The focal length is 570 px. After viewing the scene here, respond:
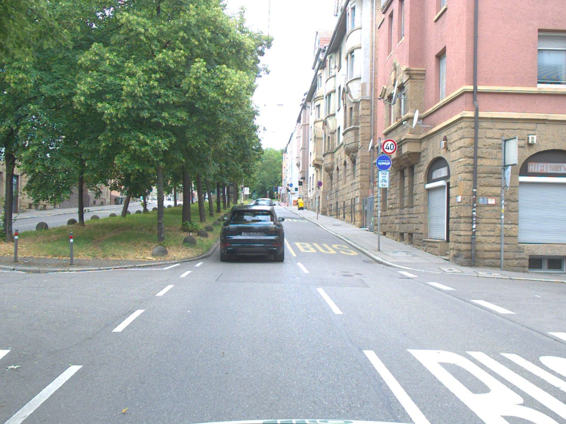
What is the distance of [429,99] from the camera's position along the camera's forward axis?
22723mm

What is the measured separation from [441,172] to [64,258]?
13.4 metres

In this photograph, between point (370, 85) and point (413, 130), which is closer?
point (413, 130)

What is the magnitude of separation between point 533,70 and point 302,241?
11.8m

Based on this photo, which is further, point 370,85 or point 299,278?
point 370,85

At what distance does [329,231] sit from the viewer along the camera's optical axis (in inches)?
1322

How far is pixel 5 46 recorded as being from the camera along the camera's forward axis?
4563mm

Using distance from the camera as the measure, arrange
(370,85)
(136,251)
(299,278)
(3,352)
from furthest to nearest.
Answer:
(370,85), (136,251), (299,278), (3,352)

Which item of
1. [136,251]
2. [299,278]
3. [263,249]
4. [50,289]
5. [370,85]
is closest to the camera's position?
[50,289]

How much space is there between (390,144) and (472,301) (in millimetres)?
12356

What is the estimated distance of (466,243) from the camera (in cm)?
1845

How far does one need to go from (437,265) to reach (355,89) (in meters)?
22.2

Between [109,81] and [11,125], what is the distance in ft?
10.9

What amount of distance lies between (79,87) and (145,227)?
11.5 m

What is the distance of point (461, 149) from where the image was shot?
742 inches

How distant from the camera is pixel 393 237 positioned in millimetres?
27941

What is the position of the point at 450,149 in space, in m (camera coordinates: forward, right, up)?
(19.81, 5.80, 2.05)

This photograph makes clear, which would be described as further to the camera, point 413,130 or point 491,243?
point 413,130

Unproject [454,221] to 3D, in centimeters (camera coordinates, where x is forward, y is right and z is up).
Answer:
(1928, 577, -30)

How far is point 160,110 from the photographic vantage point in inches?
680

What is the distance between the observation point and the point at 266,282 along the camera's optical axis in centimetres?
1233

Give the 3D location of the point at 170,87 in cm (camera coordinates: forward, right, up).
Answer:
(2033, -402, 423)

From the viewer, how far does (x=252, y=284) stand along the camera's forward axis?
38.3ft
